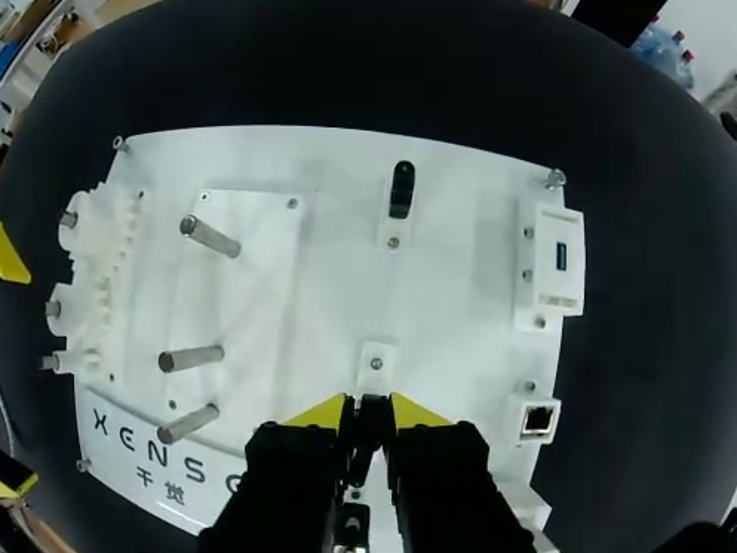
Let me know the depth of the white board located at (x=297, y=177). ~5.8 inches
How far does pixel (x=598, y=295) lie from the point of view of this shot? ~5.6 inches
Give me the range from the camera to pixel (x=500, y=273). ~5.4 inches
Can you measure pixel (x=490, y=249) to the white board located at (x=297, y=177)? ~3.9 inches
Pixel (x=135, y=315) is how far from the camera? ~5.5 inches
I want to know how far pixel (x=540, y=466) is from pixel (x=500, y=273). ~4.4 inches
